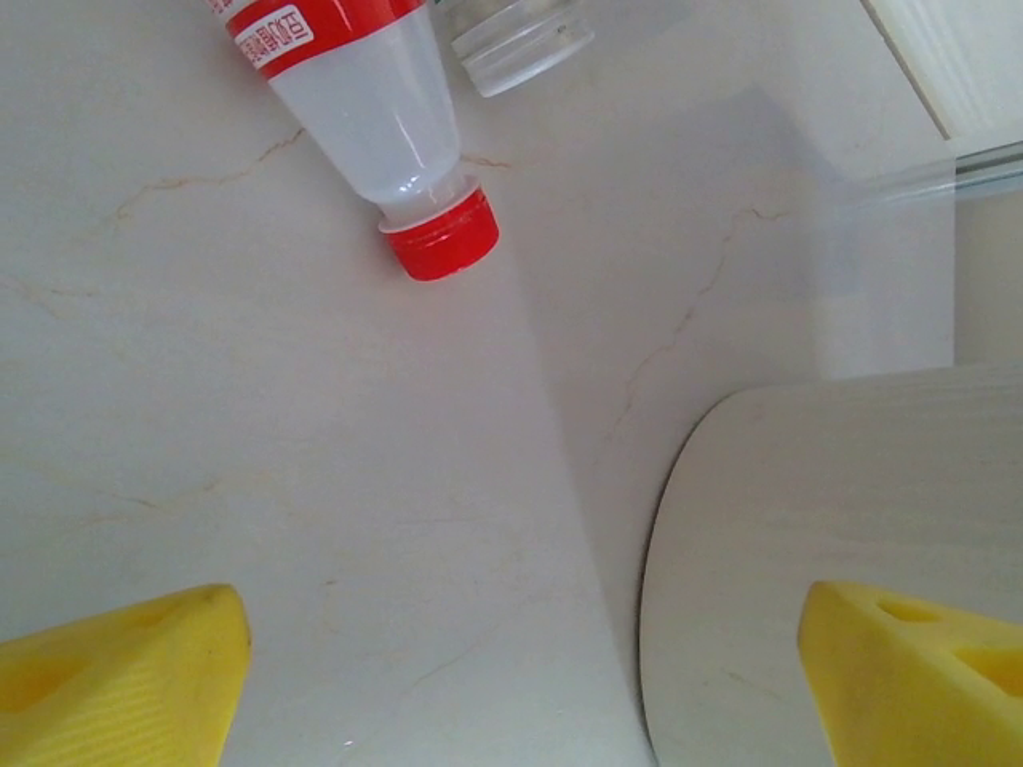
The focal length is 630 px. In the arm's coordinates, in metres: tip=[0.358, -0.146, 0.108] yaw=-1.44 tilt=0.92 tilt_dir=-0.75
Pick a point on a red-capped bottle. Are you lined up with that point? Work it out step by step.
Red-capped bottle: pixel (376, 96)
Going straight down, the gripper lands at: (267, 544)
Gap right in the image ≈ 0.007 m
Gap up in the image ≈ 0.105 m
Image right, in the arm's axes = (cos(yaw), sin(yaw)) = (cos(-1.44), sin(-1.44)) = (0.130, -0.991)
Image up, in the arm's axes = (-sin(yaw), cos(yaw)) = (0.991, 0.130)
Move = gap right * image right + gap up * image up = 0.007 * (0.130, -0.991) + 0.105 * (0.991, 0.130) = (0.105, 0.007) m
Target = tip + move = (0.358, -0.146) + (0.105, 0.007) = (0.463, -0.139) m
Length of the move = sqrt(0.105^2 + 0.007^2) = 0.105 m
Lined up (within 0.02 m)? 0.105 >= 0.02, so no
